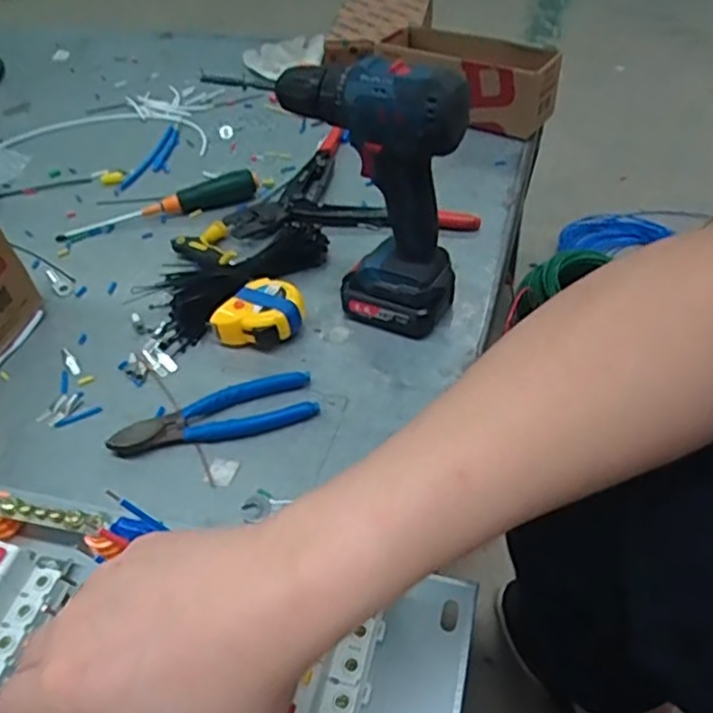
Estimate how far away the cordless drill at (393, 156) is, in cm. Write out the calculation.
Edges: (370, 55), (372, 326)
Physical size ≈ 23.1 cm
Size in the image = sqrt((372 - 370)^2 + (326 - 55)^2) = 271 px
Focal length ≈ 680 px
Distance from the camera = focal length * physical size / size in the image = 680 * 23.1 / 271 = 58.0 cm
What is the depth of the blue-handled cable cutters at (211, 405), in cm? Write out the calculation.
Edges: (106, 440), (308, 385)
Physical size ≈ 16.8 cm
Size in the image = sqrt((308 - 106)^2 + (440 - 385)^2) = 209 px
Distance from the camera = focal length * physical size / size in the image = 680 * 16.8 / 209 = 54.7 cm
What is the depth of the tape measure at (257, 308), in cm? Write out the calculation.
Edges: (212, 313), (305, 313)
Physical size ≈ 8.5 cm
Size in the image = 305 - 212 = 93 px
Distance from the camera = focal length * physical size / size in the image = 680 * 8.5 / 93 = 62.2 cm
